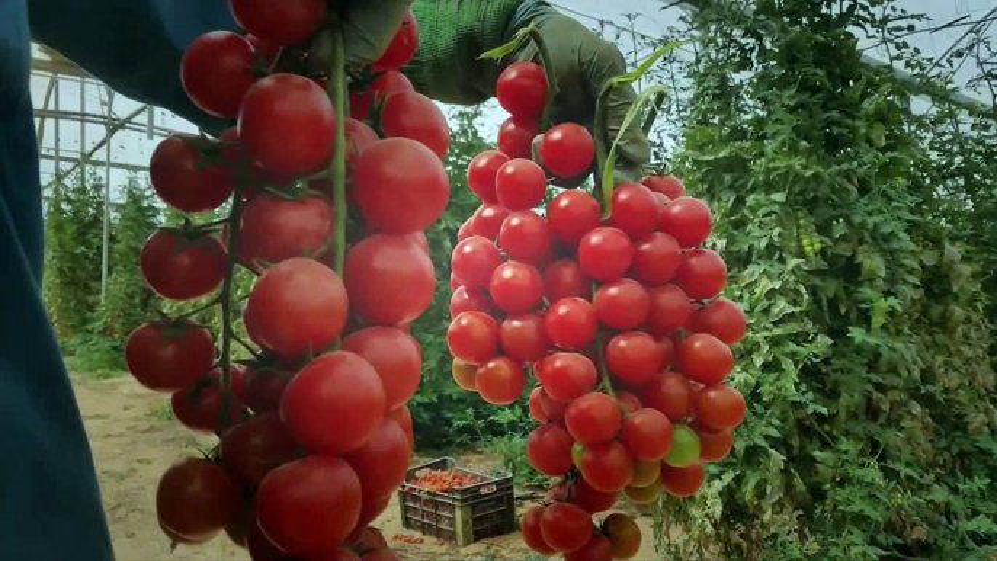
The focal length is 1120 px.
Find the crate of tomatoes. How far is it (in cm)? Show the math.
Position in the image: (457, 503)
Edge pixels: (398, 493), (515, 512)
Apparent size = √((515 - 398)² + (512 - 493)²) = 119 px
True size ≈ 50.0 cm
Distance = focal length × true size / apparent size = 1120 × 50.0 / 119 = 470.6 cm
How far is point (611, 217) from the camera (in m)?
2.563
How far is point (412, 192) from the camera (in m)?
1.776
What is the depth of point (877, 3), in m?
6.120
